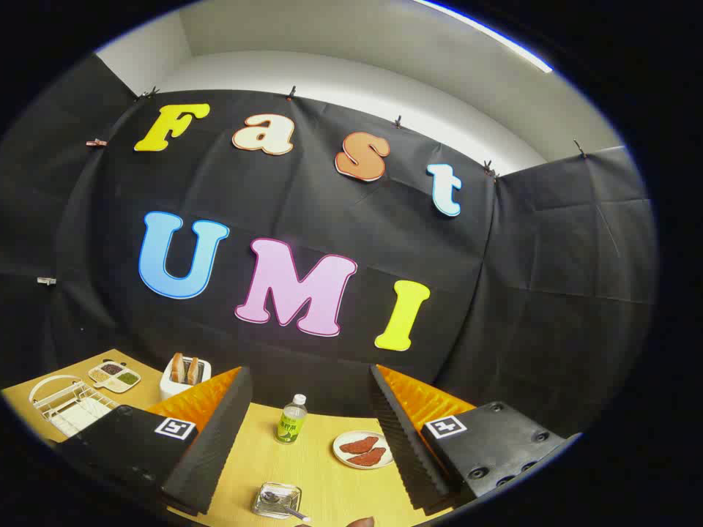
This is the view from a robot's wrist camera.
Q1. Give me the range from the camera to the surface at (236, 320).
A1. 0.664 m.

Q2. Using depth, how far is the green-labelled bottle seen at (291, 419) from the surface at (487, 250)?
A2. 1.055 m.

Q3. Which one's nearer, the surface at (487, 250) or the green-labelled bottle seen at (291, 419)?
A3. The green-labelled bottle seen at (291, 419).

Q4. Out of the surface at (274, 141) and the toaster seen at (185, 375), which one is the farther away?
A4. The surface at (274, 141).

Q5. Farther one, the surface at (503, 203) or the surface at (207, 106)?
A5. The surface at (503, 203).

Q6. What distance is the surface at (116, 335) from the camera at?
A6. 0.521 m.

